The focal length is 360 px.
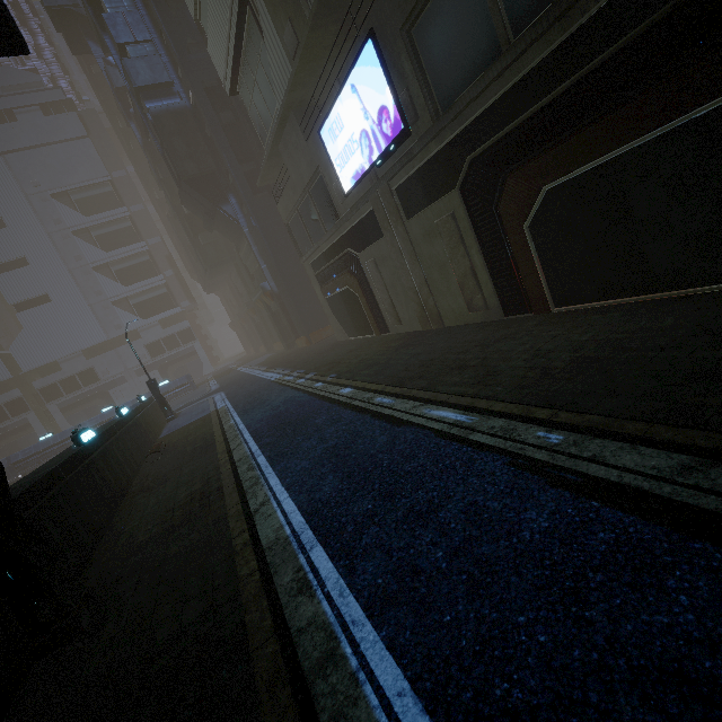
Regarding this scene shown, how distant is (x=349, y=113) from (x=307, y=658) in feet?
51.8

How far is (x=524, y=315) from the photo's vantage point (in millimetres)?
11219

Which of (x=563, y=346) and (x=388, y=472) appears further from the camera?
(x=563, y=346)

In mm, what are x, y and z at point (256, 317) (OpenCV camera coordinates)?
(-13333, -5549, 46125)

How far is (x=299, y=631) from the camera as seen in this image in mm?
3709

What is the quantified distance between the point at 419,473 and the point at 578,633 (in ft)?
9.72

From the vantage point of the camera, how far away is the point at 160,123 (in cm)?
2991

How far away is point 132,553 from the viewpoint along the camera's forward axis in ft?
23.4

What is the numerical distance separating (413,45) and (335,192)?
24.5 feet

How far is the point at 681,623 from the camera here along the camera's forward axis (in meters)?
2.42

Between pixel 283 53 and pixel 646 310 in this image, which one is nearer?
pixel 646 310

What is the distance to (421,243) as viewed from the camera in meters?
13.7

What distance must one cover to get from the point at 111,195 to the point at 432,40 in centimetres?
6859

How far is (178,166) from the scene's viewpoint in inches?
1200

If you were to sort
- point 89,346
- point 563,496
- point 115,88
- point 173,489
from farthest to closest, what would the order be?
1. point 89,346
2. point 115,88
3. point 173,489
4. point 563,496

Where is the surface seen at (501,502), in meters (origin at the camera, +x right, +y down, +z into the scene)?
(1.63, 1.64, 4.18)

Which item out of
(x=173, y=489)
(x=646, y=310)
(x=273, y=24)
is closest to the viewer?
(x=646, y=310)

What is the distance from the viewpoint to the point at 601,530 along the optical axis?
331 cm

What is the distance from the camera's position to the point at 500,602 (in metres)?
3.08

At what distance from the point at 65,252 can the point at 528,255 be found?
7072 cm

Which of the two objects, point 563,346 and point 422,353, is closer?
point 563,346

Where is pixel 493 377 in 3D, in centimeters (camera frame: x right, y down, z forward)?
(281, 35, 765)

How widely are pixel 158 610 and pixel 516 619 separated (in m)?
4.77
